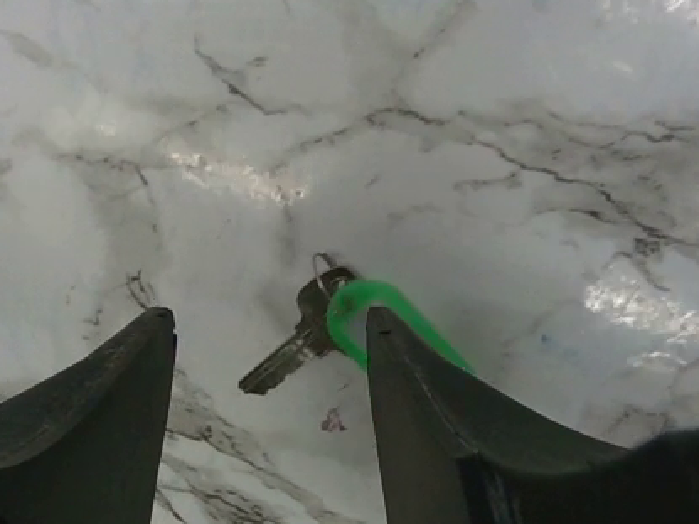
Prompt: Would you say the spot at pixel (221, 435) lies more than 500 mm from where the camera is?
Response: no

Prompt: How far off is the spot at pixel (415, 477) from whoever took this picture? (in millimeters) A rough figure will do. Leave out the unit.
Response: 94

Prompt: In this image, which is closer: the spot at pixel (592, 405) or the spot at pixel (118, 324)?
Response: spot at pixel (592, 405)

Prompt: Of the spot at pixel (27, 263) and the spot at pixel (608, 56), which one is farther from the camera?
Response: spot at pixel (27, 263)

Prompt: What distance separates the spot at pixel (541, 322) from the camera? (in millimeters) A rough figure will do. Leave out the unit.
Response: 171

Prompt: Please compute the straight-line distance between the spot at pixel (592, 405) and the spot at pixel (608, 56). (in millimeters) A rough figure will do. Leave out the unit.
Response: 86

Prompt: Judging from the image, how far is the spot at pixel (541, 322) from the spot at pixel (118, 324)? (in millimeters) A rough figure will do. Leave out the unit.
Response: 124

